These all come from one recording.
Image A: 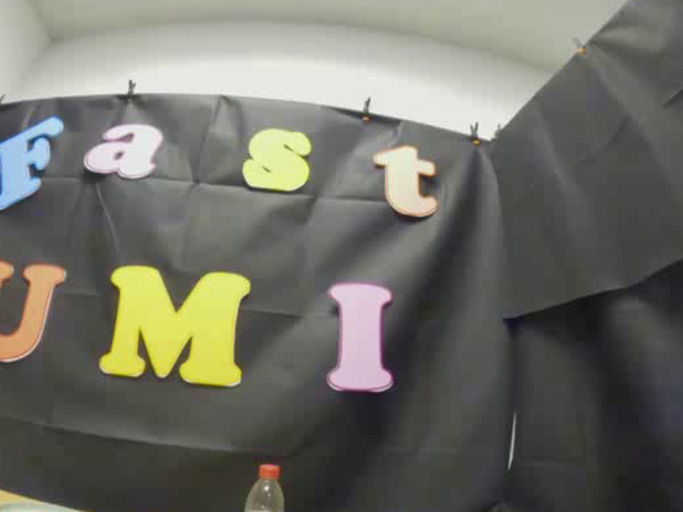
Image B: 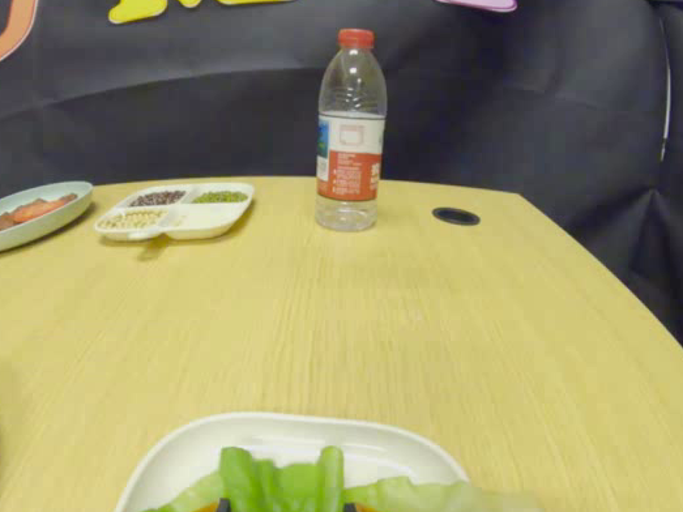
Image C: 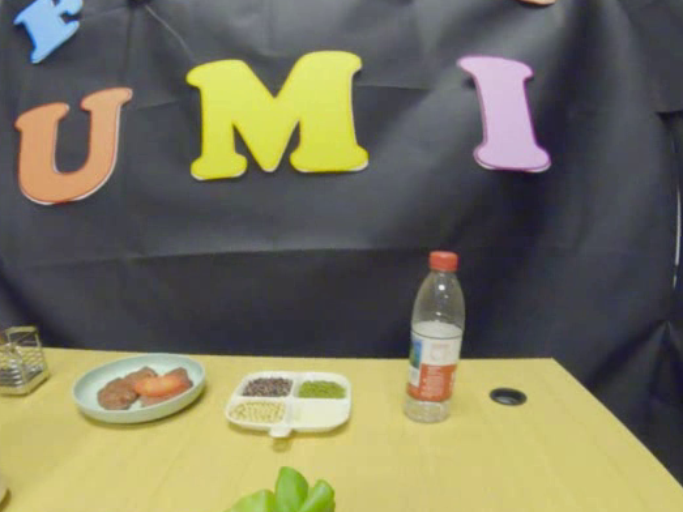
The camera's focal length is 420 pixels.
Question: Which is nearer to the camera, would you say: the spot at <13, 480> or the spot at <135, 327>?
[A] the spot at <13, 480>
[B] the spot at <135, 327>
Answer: A

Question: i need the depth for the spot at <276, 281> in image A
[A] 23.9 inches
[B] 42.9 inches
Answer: B

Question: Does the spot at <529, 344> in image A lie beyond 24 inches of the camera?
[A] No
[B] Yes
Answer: B

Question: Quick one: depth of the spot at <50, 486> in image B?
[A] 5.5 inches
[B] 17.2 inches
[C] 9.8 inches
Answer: A

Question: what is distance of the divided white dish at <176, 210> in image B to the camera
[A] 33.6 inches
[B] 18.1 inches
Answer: B

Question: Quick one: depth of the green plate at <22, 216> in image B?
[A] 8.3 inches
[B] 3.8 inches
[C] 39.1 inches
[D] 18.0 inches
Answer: D

